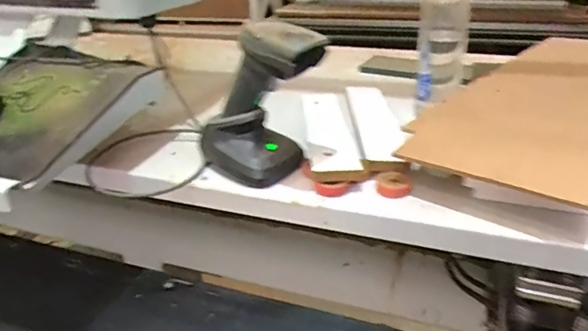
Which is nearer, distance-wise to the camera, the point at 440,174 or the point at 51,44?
the point at 440,174

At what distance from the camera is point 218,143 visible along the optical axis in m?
0.54

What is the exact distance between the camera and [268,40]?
46.1cm

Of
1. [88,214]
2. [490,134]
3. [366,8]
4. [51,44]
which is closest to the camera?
[490,134]

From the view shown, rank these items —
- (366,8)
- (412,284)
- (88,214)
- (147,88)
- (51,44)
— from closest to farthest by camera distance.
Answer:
(147,88) < (51,44) < (412,284) < (88,214) < (366,8)

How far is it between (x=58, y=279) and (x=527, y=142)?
0.58 meters

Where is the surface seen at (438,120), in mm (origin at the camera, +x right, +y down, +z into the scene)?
(163, -50, 534)

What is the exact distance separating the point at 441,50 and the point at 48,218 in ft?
2.64

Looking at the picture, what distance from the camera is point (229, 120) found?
53.3 centimetres

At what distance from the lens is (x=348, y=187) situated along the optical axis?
503 millimetres

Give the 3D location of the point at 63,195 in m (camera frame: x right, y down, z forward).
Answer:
(-0.428, 0.056, 0.879)

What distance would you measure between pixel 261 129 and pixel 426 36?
0.26 meters

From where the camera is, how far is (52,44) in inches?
25.54

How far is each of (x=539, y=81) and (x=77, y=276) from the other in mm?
675

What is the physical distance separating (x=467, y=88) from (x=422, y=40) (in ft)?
0.29

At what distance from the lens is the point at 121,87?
0.55 meters

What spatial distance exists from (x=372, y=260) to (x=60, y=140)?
1.764 ft

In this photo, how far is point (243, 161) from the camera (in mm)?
534

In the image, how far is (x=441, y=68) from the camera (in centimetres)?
63.3

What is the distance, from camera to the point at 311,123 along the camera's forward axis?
2.007 feet

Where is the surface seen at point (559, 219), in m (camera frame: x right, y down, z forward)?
(0.252, 0.051, 0.450)
